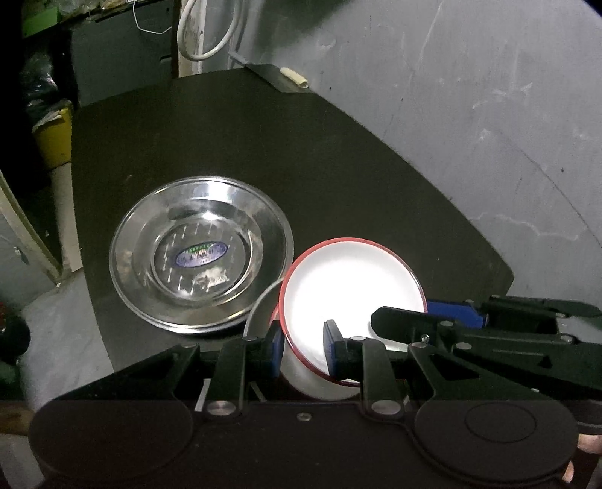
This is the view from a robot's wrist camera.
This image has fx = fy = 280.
Question: Need the farther of the point at x=199, y=205 and the point at x=308, y=296 from the camera.
Answer: point at x=199, y=205

Question: Depth-wise, the point at x=102, y=313 or the point at x=344, y=107: which comes first?
Answer: point at x=102, y=313

Question: How far away from the viewer does the point at x=486, y=354 sit, in centimetres? Number only.
Answer: 8.1

Question: Is the point at x=343, y=222 more than 70 centimetres from where the picture was taken? Reply YES or NO.
Answer: NO

Question: I'd like the distance from the camera to the point at x=347, y=85. Answer in centimetres. Number only.
Answer: 45.6

Question: Distance between the point at x=308, y=296 and the point at x=102, y=313 please
Answer in centimetres. Number only.
Answer: 18.7

